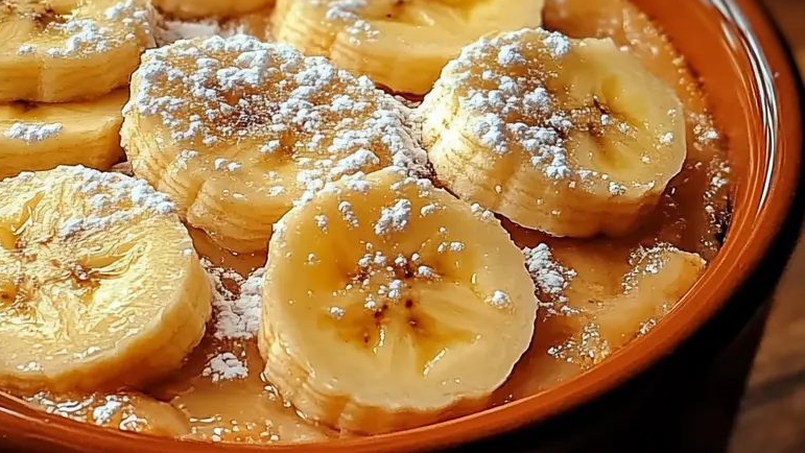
Operator: Estimate the real-world distance between the banana pudding dessert located at (273, 160) and the spot at pixel (252, 139).
Robot: 0.3 centimeters or so.
Operator: What's the spatial distance between the spot at pixel (407, 87) and the banana slice located at (255, 133)?
Robot: I'd say 2.7 centimeters.
Operator: Range to the banana slice located at (255, 133)?
Robot: Around 27.2 centimeters.
Operator: What depth would a depth sensor at the camera report for the banana pudding dessert?
Robot: About 27.0 centimeters.
Operator: Please report the distance between the lens and the spot at pixel (252, 139).
Robot: I'd estimate 27.1 centimeters.
Operator: Distance from camera to the spot at pixel (407, 87): does it exceed 47 centimeters? Answer yes or no.
Robot: no
